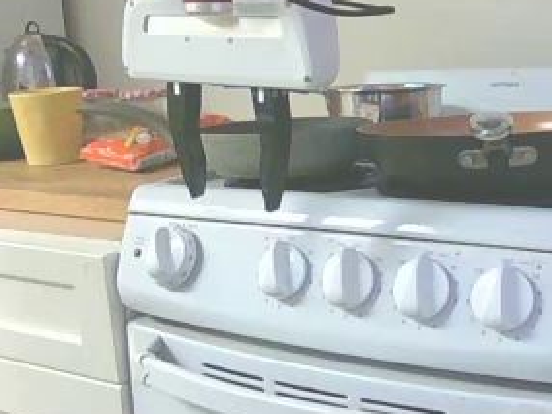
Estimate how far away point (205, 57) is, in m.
0.606
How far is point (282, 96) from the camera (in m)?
0.589
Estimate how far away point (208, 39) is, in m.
0.601
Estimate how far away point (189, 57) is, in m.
0.614
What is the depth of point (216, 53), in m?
0.599
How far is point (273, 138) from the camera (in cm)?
59.6
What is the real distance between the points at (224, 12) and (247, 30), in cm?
2.6
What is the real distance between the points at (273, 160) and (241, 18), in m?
0.112
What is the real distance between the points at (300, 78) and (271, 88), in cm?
3.5
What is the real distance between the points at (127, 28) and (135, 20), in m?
0.012
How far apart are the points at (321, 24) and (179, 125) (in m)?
0.165
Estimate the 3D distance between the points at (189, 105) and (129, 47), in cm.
7.3
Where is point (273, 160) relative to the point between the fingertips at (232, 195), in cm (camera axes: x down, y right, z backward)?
-3.1, 3.8, 3.5
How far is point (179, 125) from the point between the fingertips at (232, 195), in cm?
7.3
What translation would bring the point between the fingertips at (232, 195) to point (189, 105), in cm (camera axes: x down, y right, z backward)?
-7.4, -3.5, 0.2
